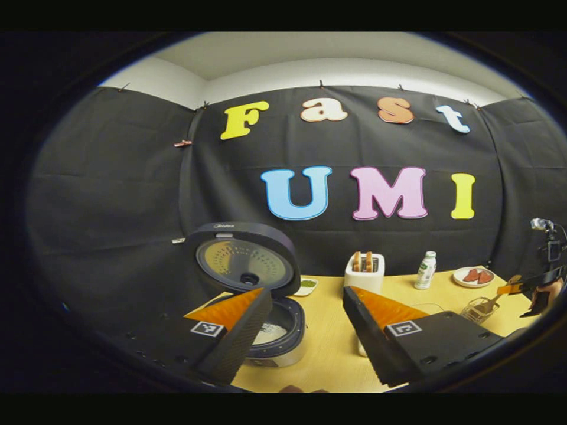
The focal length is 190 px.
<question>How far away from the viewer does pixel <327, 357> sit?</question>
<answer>~31.2 cm</answer>
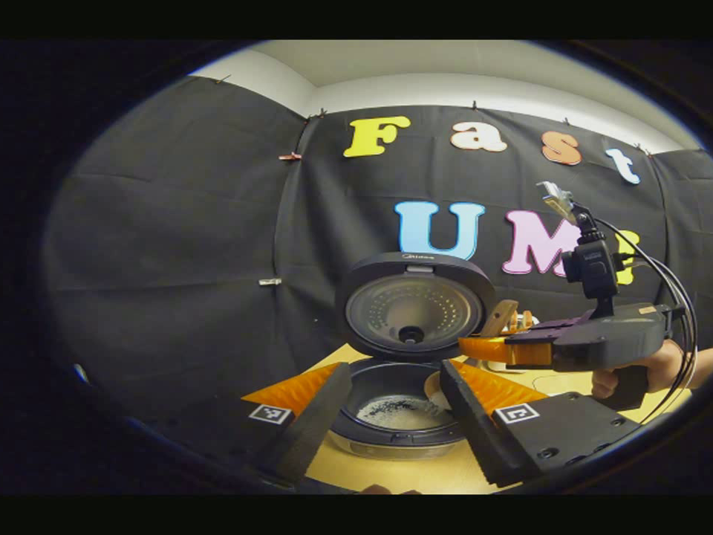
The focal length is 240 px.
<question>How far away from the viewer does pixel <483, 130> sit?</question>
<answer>~73.6 cm</answer>
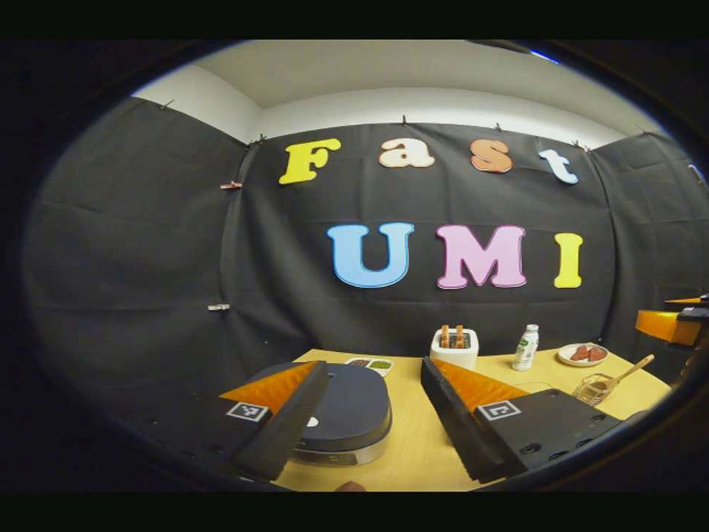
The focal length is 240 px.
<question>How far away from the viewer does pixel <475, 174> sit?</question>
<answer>~81.1 cm</answer>
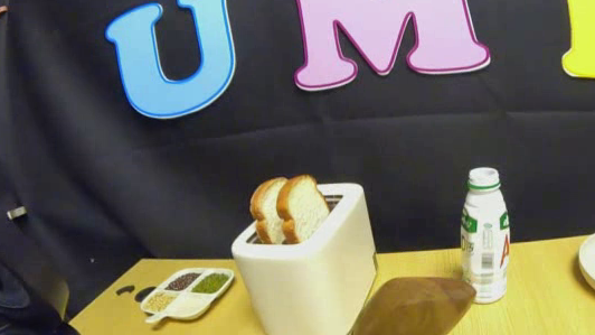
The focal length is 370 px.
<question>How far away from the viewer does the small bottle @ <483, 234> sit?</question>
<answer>~40.0 cm</answer>
